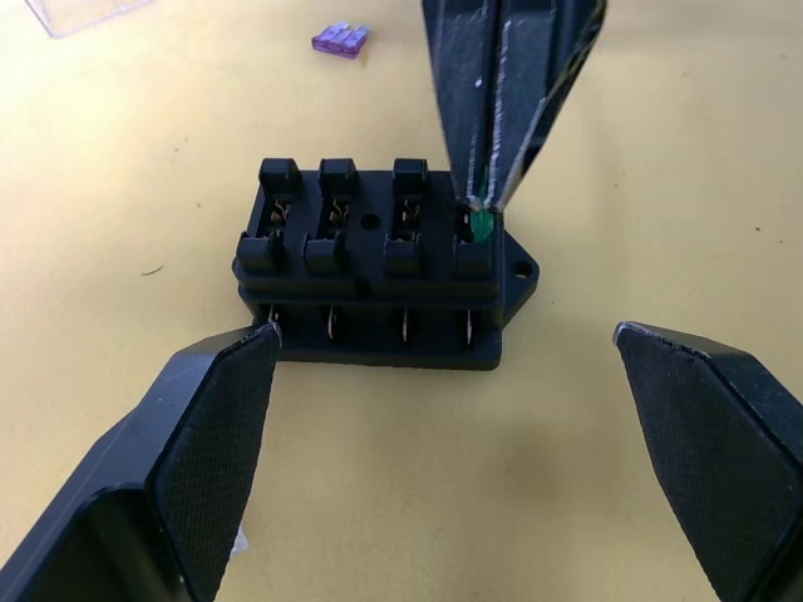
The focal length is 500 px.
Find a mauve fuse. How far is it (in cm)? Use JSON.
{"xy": [341, 39], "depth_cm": 19.3}
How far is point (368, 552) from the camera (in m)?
0.111
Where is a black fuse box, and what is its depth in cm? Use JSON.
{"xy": [375, 270], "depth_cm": 11.4}
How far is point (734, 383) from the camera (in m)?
0.069
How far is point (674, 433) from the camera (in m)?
0.079
